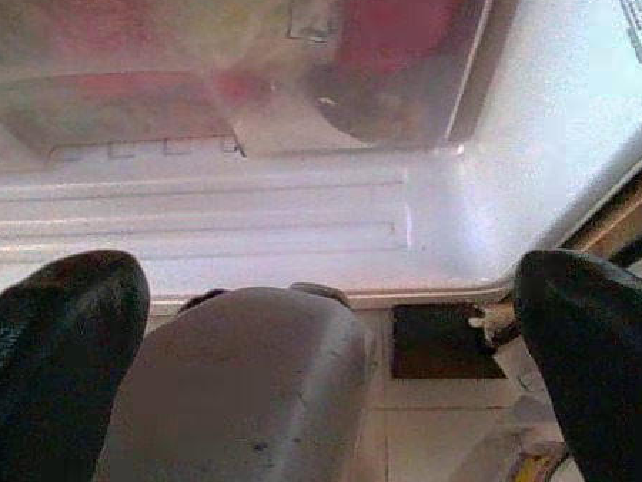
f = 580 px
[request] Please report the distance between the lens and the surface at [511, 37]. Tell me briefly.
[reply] About 11.9 inches from the camera.
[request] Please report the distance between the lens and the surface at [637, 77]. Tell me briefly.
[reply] About 7.9 inches from the camera.
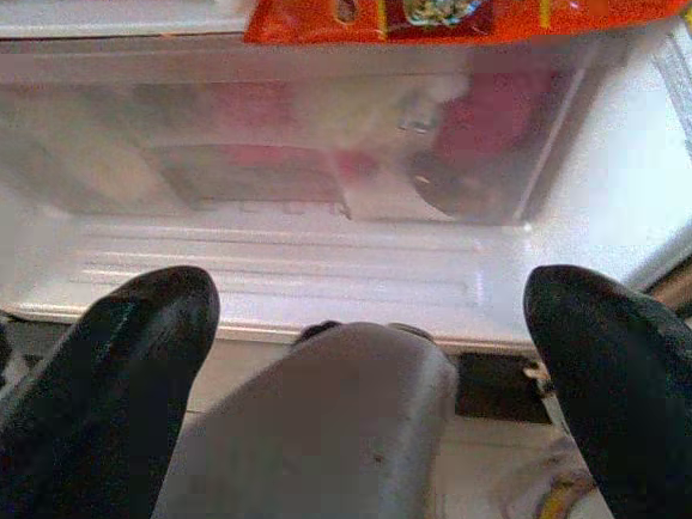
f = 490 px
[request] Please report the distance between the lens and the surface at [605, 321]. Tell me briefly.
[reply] About 2.9 inches from the camera.
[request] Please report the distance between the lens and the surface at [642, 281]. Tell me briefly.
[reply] About 12.9 inches from the camera.
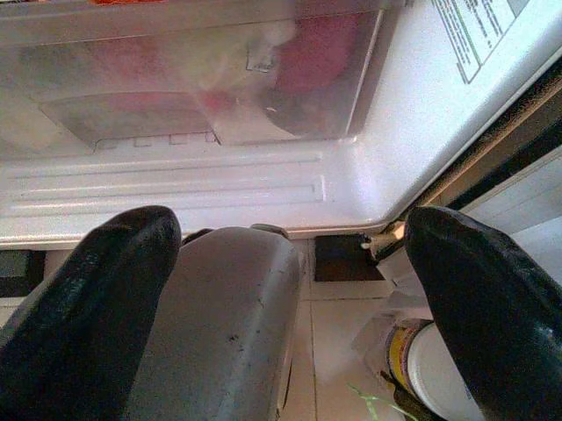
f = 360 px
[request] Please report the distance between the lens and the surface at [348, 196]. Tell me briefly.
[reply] About 16.8 inches from the camera.
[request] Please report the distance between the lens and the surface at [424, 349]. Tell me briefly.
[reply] About 11.6 inches from the camera.
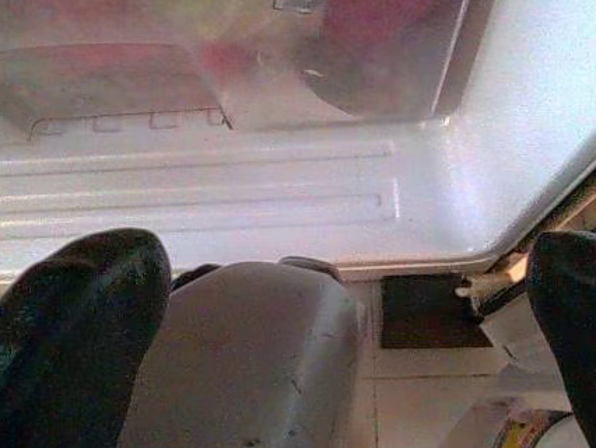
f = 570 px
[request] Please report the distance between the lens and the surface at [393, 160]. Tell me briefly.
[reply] About 16.0 inches from the camera.
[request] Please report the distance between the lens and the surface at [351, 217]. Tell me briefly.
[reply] About 15.7 inches from the camera.
